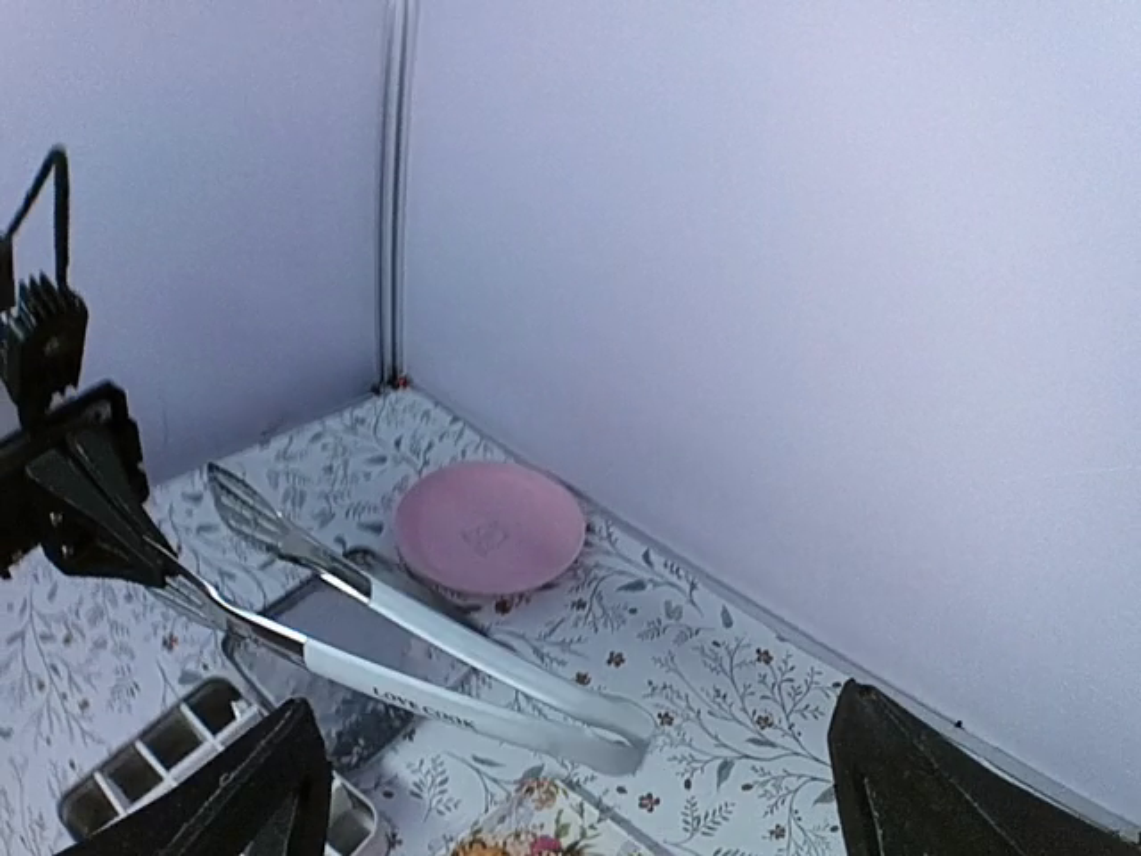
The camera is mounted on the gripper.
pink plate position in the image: 487,526
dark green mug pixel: No dark green mug visible.
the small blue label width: Can't see any small blue label.
